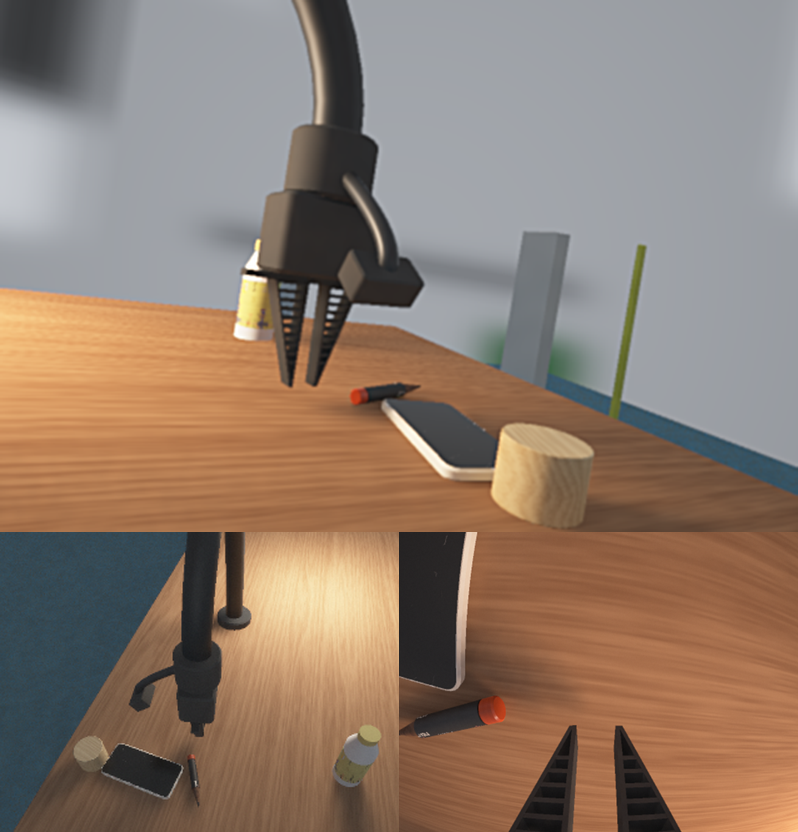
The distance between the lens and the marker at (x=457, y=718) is 11.7 centimeters.
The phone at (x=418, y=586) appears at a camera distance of 8.4 centimeters.
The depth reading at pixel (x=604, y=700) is 12.8 centimeters.
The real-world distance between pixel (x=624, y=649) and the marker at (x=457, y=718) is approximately 9.4 centimeters.
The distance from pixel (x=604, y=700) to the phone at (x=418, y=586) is 10.7 centimeters.
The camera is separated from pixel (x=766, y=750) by 15.7 centimeters.
